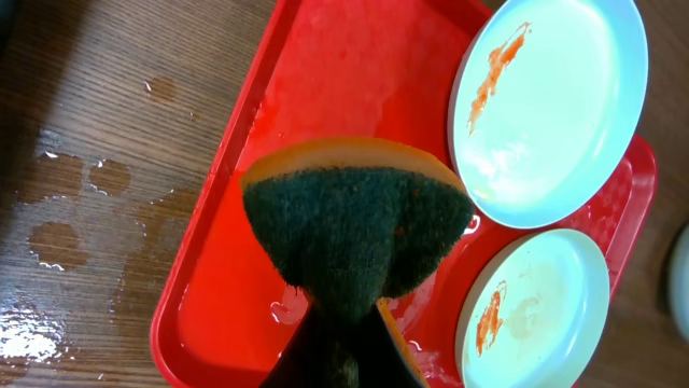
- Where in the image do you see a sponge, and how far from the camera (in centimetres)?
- (355, 233), 7.4 cm
